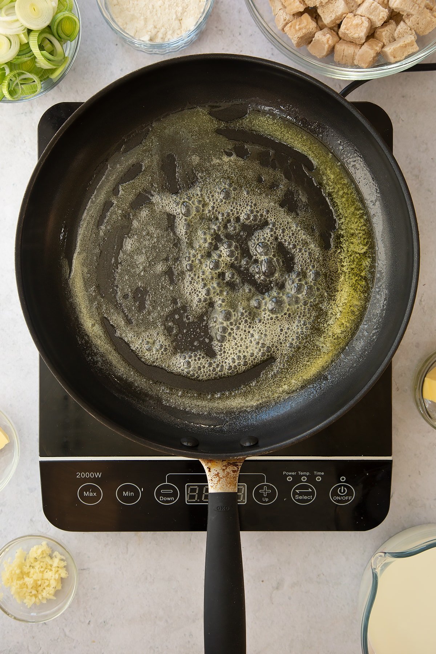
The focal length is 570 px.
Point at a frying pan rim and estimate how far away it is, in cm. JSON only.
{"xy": [414, 255], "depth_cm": 41.3}
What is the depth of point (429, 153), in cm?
46.6
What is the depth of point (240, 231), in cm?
46.2
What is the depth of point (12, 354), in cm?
47.9
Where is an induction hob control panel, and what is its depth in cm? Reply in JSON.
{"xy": [178, 484], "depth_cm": 46.7}
